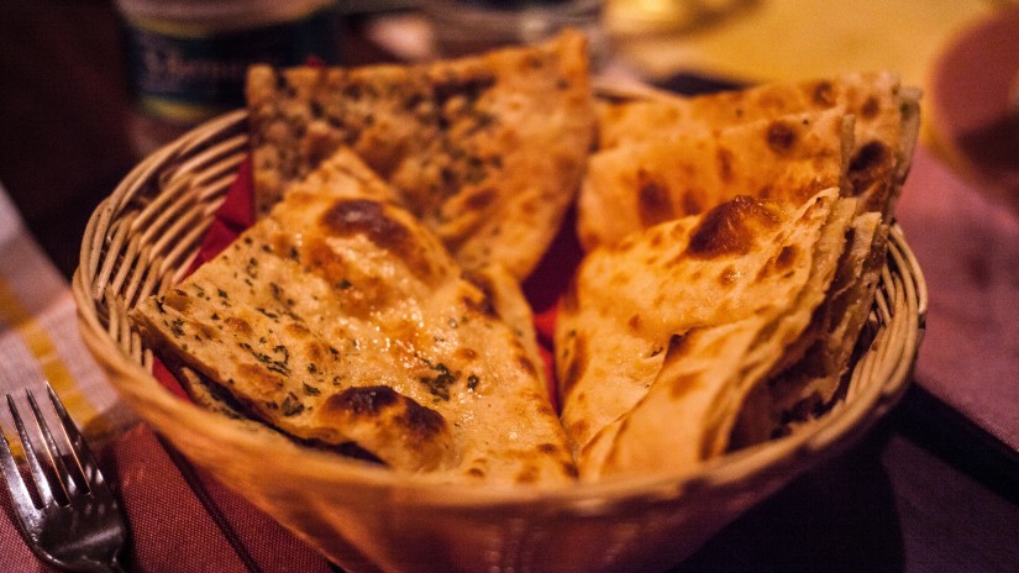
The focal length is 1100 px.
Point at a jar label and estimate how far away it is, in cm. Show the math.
Position in the image: (216, 62)
Opposite edges: (130, 79), (337, 37)
Size in the image = √((337 − 130)² + (79 − 37)²) = 211 px
Physical size ≈ 8.6 cm
Distance = focal length × physical size / size in the image = 1100 × 8.6 / 211 = 44.8 cm
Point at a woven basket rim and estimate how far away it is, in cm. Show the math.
Position in the image: (486, 493)
Opposite edges: (84, 332), (856, 437)
Size in the image = √((856 − 84)² + (437 − 332)²) = 779 px
Physical size ≈ 18.3 cm
Distance = focal length × physical size / size in the image = 1100 × 18.3 / 779 = 25.8 cm
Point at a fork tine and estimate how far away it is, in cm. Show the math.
Position in the image: (31, 457)
Opposite edges: (8, 394), (48, 504)
Size in the image = √((48 − 8)² + (504 − 394)²) = 117 px
Physical size ≈ 3.4 cm
Distance = focal length × physical size / size in the image = 1100 × 3.4 / 117 = 32.0 cm
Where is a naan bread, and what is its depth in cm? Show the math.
Position in the image: (369, 341)
Opposite edges: (203, 267), (562, 430)
Size in the image = √((562 − 203)² + (430 − 267)²) = 394 px
Physical size ≈ 12.2 cm
Distance = focal length × physical size / size in the image = 1100 × 12.2 / 394 = 34.1 cm
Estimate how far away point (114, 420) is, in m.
0.358
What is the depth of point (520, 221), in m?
0.422
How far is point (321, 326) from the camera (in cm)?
34.8
